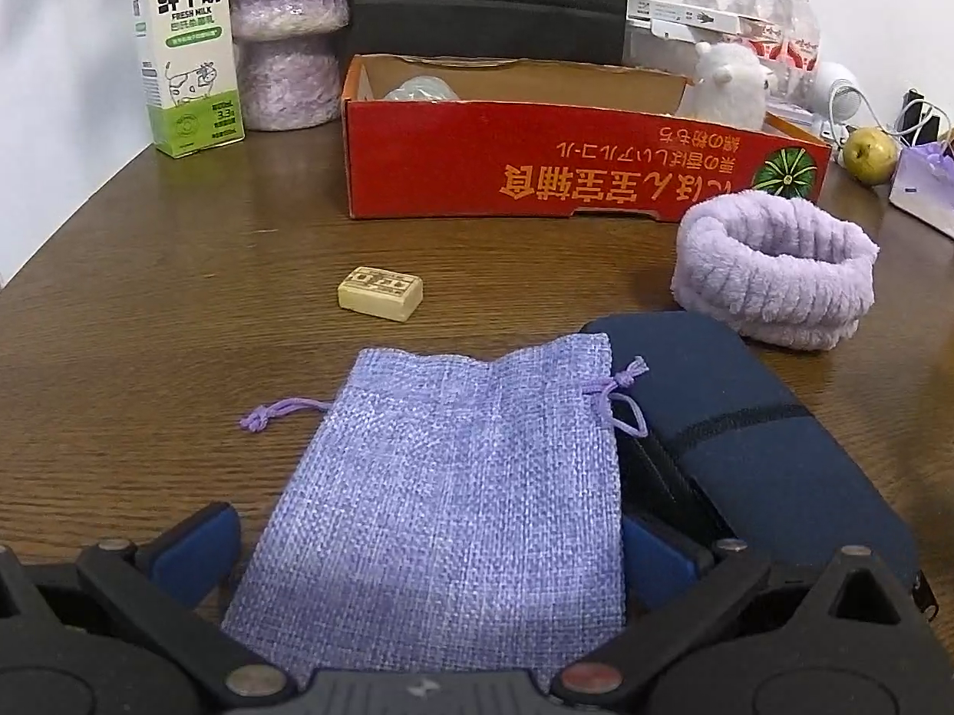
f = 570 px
Operator: Between the lilac drawstring pouch and the purple vase, which is at greater depth?
Robot: The purple vase
Operator: Between the lilac fuzzy headband and the wooden table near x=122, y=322, which is at greater depth?
Robot: The wooden table
Operator: Between the milk carton and the navy case, which is at greater depth?
Robot: The milk carton
Operator: Between the red cardboard box and the small tan block, which is at greater depth?
Robot: The red cardboard box
